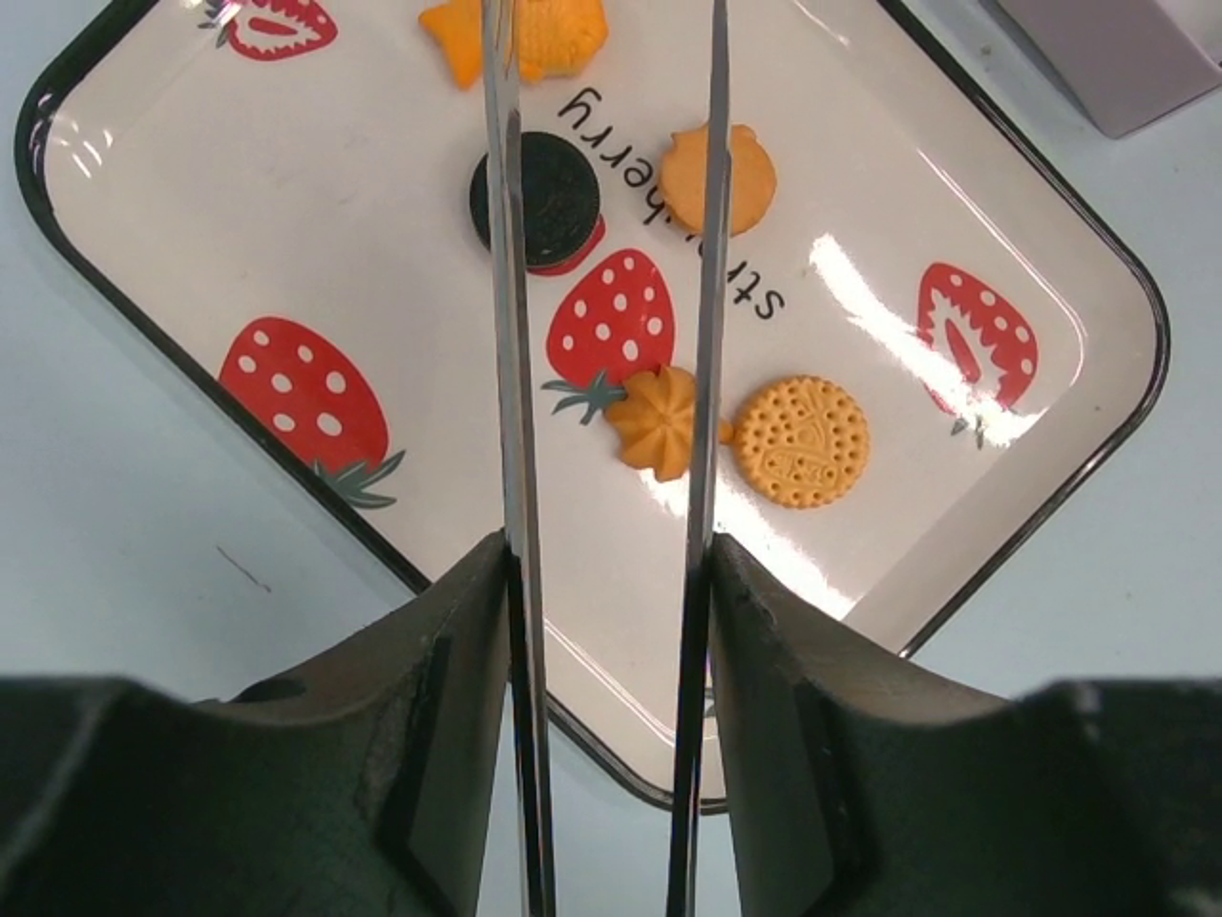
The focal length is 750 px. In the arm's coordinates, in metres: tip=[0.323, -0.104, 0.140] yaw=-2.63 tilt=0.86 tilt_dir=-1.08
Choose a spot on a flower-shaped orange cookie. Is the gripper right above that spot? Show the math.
Flower-shaped orange cookie: at (655, 419)
Spot straight below the gripper: (603, 504)
Offset right in the image ≈ 0.018 m
Offset up in the image ≈ 0.031 m
Image right, in the arm's axes = (cos(yaw), sin(yaw)) = (cos(-2.63), sin(-2.63)) = (-0.872, -0.490)
Image up, in the arm's axes = (-sin(yaw), cos(yaw)) = (0.490, -0.872)
Move = offset right * image right + offset up * image up = 0.018 * (-0.872, -0.490) + 0.031 * (0.490, -0.872) = (-0.001, -0.036) m
Target = tip + move = (0.323, -0.104) + (-0.001, -0.036) = (0.322, -0.140) m
Length of the move = sqrt((-0.001)^2 + (-0.036)^2) = 0.036 m
Lined up (within 0.02 m)? 0.036 >= 0.02, so no
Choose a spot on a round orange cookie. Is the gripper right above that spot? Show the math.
Round orange cookie: at (799, 430)
Spot straight below the gripper: (603, 504)
Offset right in the image ≈ 0.070 m
Offset up in the image ≈ 0.027 m
Image right, in the arm's axes = (cos(yaw), sin(yaw)) = (cos(-2.63), sin(-2.63)) = (-0.872, -0.490)
Image up, in the arm's axes = (-sin(yaw), cos(yaw)) = (0.490, -0.872)
Move = offset right * image right + offset up * image up = 0.070 * (-0.872, -0.490) + 0.027 * (0.490, -0.872) = (-0.048, -0.058) m
Target = tip + move = (0.323, -0.104) + (-0.048, -0.058) = (0.275, -0.162) m
Length of the move = sqrt((-0.048)^2 + (-0.058)^2) = 0.075 m
Lined up (within 0.02 m)? 0.075 >= 0.02, so no
